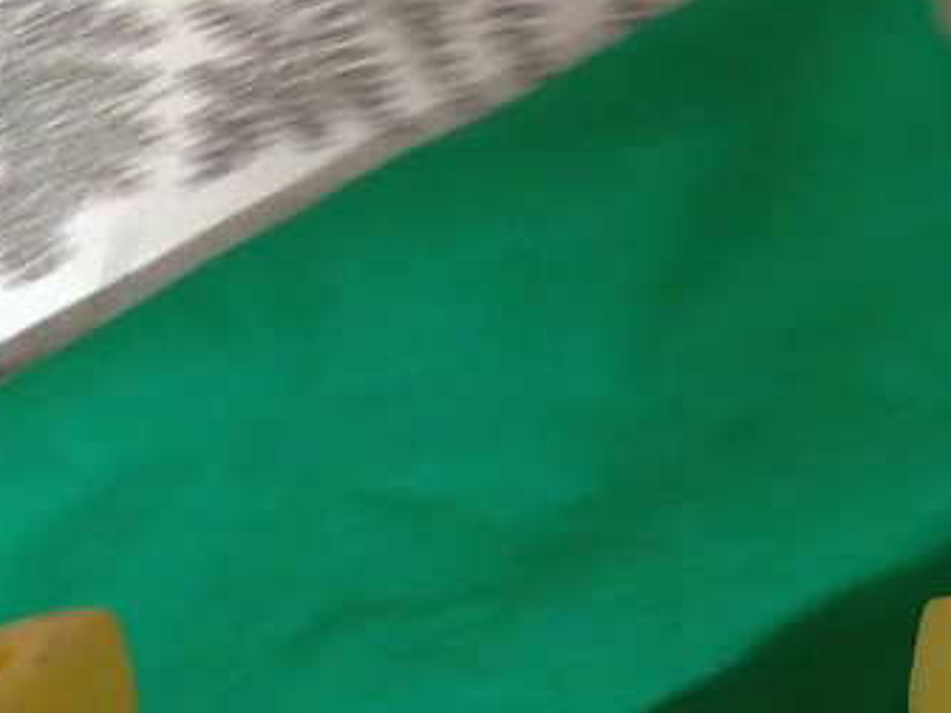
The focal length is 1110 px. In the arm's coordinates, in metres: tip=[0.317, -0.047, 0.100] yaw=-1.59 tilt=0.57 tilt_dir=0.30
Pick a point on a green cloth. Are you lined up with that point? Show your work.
Green cloth: at (530, 493)
Spot straight below the gripper: (617, 513)
Gap right in the picture ~ -0.013 m
Gap up in the picture ~ 0.003 m
Picture right, in the arm's axes = (cos(yaw), sin(yaw)) = (cos(-1.59), sin(-1.59)) = (-0.019, -1.000)
Picture up, in the arm's axes = (-sin(yaw), cos(yaw)) = (1.000, -0.019)
Move = gap right * picture right + gap up * picture up = -0.013 * (-0.019, -1.000) + 0.003 * (1.000, -0.019) = (0.003, 0.013) m
Goal = tip + move = (0.317, -0.047) + (0.003, 0.013) = (0.320, -0.034) m
Length of the move = sqrt(0.003**2 + 0.013**2) = 0.013 m
Lined up (within 0.02 m)? 0.013 < 0.02, so yes
